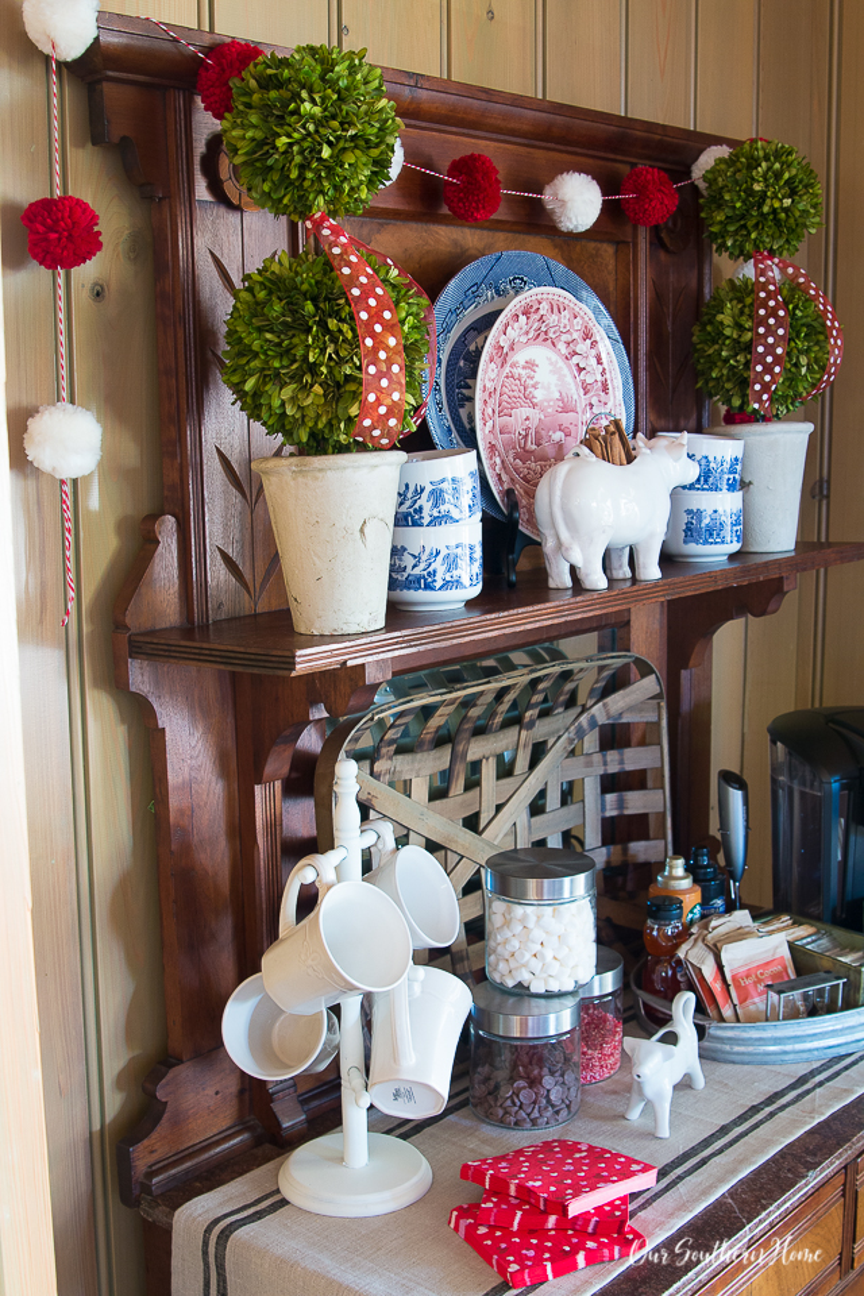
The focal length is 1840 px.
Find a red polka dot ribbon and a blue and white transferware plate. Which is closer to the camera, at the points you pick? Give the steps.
Red polka dot ribbon: at (371, 334), depth: about 146.5 cm
Blue and white transferware plate: at (475, 327), depth: about 182.5 cm
Depths: 146.5 < 182.5
Closer: red polka dot ribbon
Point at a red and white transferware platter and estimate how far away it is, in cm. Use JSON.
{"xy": [542, 390], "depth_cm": 187.6}
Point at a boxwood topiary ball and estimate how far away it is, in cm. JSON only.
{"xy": [313, 350], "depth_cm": 146.1}
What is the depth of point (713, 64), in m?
2.29
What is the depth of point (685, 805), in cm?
228.3
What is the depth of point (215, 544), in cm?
162.8
